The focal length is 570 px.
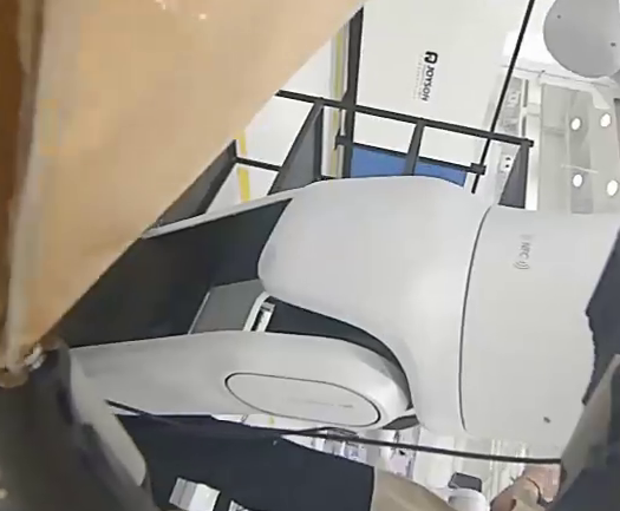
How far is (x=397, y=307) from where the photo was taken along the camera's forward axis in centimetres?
47.6

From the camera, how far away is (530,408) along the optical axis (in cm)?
45.2

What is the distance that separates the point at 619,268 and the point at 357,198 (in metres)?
0.446

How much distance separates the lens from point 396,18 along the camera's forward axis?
3.389 meters

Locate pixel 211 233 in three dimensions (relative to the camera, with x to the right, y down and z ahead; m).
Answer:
(-0.127, -0.030, 0.746)

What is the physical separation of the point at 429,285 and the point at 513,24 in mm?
3229

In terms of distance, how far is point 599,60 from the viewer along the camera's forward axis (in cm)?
53.9

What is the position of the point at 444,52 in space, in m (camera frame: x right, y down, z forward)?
(0.857, -1.292, 3.455)

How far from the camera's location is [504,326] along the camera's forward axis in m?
0.447

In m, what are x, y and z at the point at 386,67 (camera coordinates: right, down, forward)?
(0.514, -1.262, 3.691)

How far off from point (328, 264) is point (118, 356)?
280mm

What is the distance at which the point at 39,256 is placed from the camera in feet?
0.239

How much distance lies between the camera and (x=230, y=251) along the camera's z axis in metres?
0.723

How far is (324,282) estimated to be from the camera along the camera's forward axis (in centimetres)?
51.0

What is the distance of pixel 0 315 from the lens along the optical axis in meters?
0.077
